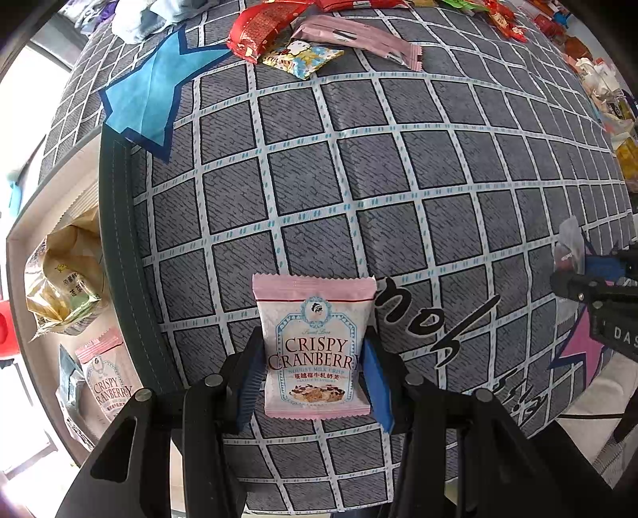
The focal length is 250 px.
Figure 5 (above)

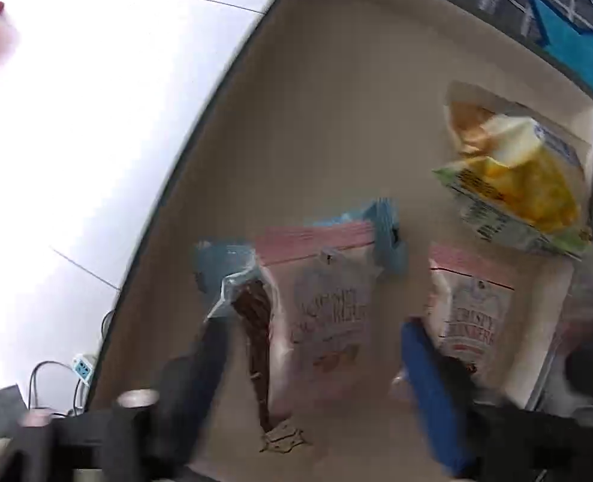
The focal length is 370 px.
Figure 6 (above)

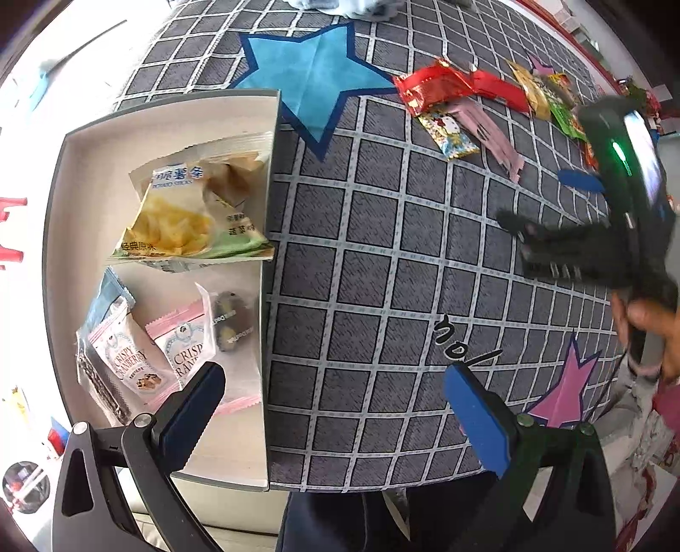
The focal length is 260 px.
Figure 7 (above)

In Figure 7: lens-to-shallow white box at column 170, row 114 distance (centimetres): 15.4
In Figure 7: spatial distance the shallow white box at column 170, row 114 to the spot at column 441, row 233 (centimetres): 26.4
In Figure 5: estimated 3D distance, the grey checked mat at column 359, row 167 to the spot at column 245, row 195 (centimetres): 8.0
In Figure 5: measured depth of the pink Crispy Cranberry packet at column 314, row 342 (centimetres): 10.4
